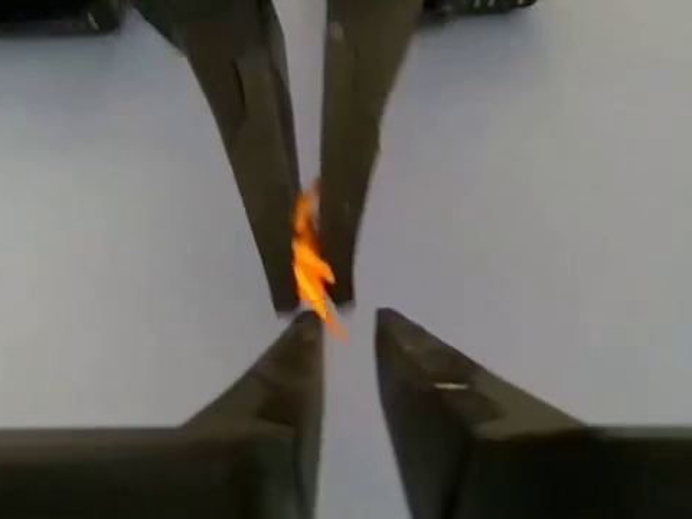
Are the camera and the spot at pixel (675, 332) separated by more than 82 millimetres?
Yes

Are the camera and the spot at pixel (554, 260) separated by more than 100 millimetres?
Yes

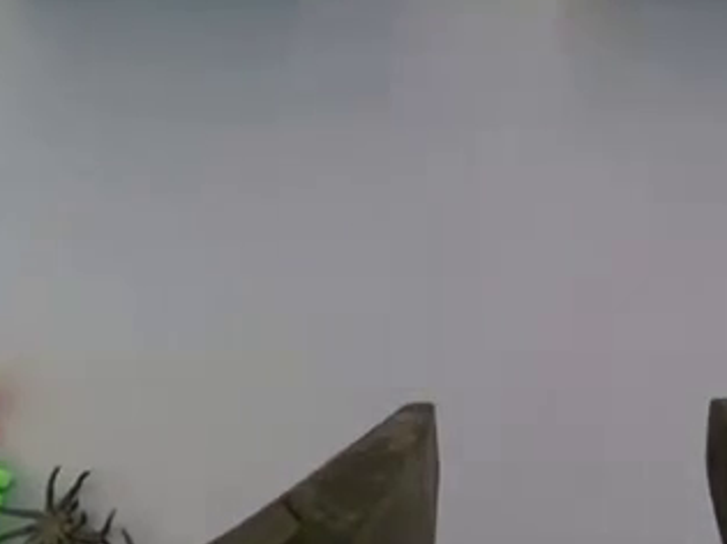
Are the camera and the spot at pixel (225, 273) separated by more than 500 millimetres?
No

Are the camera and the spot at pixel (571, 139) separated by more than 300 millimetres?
No

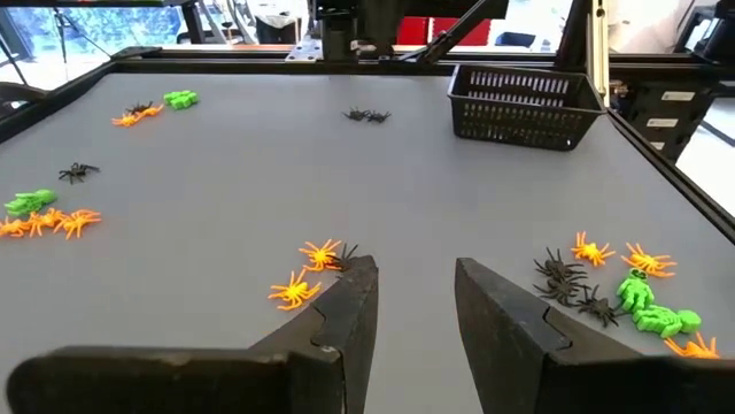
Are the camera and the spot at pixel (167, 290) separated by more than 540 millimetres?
No

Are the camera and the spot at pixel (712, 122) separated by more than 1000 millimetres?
Yes

